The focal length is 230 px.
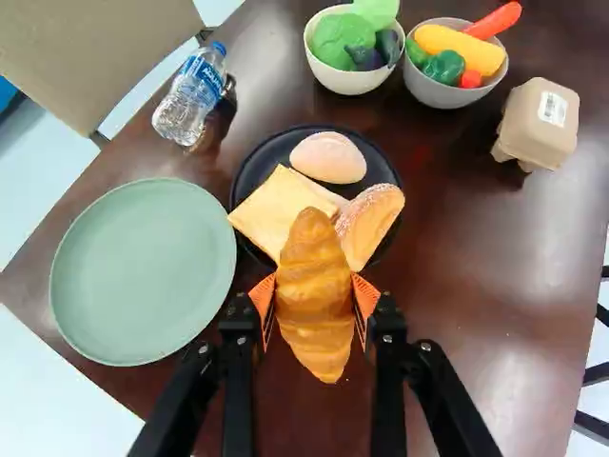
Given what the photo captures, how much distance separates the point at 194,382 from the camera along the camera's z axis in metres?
0.104

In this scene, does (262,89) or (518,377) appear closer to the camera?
(518,377)

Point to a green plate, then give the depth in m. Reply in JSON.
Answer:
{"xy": [143, 271], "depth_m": 0.319}

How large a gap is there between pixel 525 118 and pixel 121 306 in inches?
24.44

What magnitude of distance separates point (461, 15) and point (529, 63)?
0.588 ft

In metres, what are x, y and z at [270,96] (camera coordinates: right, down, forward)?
(-0.077, -0.258, 0.417)

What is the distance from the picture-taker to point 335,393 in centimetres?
27.8

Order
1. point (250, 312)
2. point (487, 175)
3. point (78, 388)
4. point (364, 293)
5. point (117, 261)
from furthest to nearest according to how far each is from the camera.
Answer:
point (78, 388), point (487, 175), point (117, 261), point (364, 293), point (250, 312)

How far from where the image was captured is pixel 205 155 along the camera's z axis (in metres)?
0.382

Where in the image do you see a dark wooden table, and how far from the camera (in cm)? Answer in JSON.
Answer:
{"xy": [465, 286], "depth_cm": 31.3}

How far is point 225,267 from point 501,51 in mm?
534

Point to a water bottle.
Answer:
(195, 94)

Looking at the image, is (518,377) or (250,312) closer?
(250,312)

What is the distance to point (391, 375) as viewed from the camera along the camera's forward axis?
4.09 inches

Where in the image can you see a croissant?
[315,295]

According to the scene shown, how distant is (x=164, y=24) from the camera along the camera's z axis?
0.612 m

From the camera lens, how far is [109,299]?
308 millimetres

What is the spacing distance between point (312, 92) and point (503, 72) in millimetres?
306

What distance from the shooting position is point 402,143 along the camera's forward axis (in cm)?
38.4

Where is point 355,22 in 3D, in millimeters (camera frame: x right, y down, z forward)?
(63, -317, 332)

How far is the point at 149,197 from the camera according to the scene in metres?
0.348
